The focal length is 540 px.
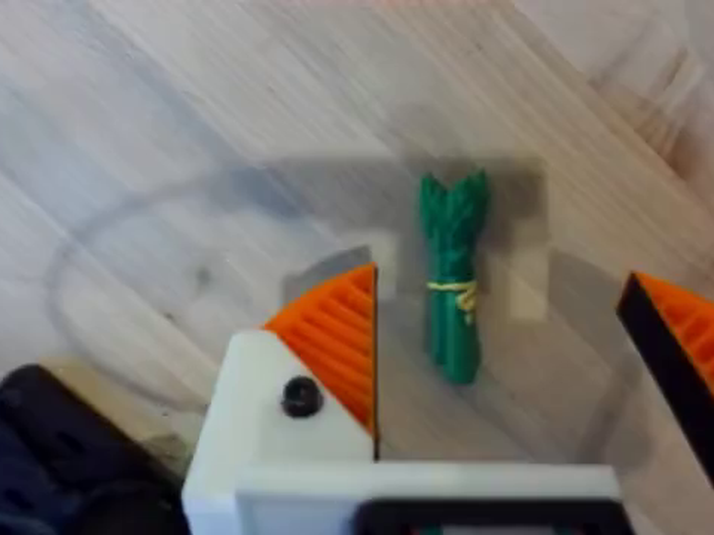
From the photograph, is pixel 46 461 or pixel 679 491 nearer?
pixel 46 461

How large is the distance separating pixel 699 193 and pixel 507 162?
0.332 feet

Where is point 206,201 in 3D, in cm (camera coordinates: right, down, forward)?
(-7.5, -3.3, 27.0)

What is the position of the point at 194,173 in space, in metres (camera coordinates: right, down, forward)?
(-0.080, -0.046, 0.268)

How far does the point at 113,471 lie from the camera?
270 mm

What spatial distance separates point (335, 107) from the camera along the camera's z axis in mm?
266

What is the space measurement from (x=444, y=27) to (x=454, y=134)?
51 millimetres

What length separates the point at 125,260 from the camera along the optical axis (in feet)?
0.89

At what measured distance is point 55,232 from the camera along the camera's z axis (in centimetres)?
27.0

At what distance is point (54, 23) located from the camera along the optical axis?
26.0cm

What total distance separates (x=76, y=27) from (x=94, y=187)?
0.248ft

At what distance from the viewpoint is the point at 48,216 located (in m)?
0.27

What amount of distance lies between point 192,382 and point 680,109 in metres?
0.28

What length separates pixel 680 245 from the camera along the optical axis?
277 mm

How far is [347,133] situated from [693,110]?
0.574ft

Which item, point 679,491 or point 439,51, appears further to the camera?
point 679,491

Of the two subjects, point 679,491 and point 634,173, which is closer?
point 634,173

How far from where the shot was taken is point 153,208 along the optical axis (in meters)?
0.27

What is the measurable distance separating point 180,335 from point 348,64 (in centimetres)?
15.8

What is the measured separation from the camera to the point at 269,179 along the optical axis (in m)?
0.27

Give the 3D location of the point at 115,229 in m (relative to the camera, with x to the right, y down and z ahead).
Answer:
(-0.119, -0.019, 0.270)
